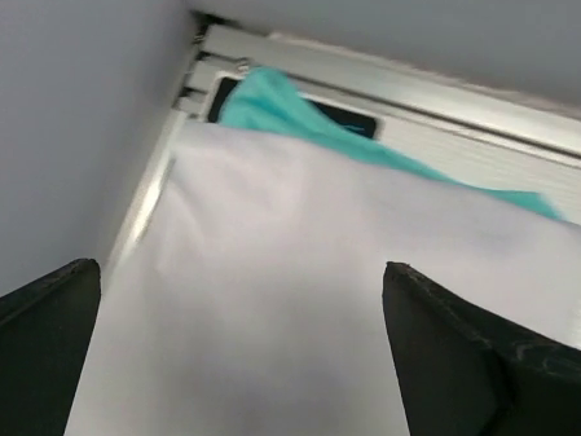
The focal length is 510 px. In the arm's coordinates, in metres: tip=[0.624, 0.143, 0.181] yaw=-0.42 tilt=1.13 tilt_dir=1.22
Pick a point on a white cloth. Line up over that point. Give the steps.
White cloth: pixel (238, 388)
Where the gripper would land: (284, 301)
Gap right in the picture ≈ -0.024 m
Gap up in the picture ≈ -0.044 m
Picture right, in the arm's axes = (cos(yaw), sin(yaw)) = (cos(-0.42), sin(-0.42)) = (0.913, -0.408)
Picture up, in the arm's axes = (-sin(yaw), cos(yaw)) = (0.408, 0.913)
Move = gap right * picture right + gap up * picture up = -0.024 * (0.913, -0.408) + (-0.044) * (0.408, 0.913) = (-0.040, -0.030) m
Target = tip + move = (0.624, 0.143) + (-0.040, -0.030) = (0.584, 0.113) m
Distance to move = sqrt((-0.040)^2 + (-0.030)^2) = 0.050 m
Lined up already (within 0.02 m)? 0.050 >= 0.02, so no
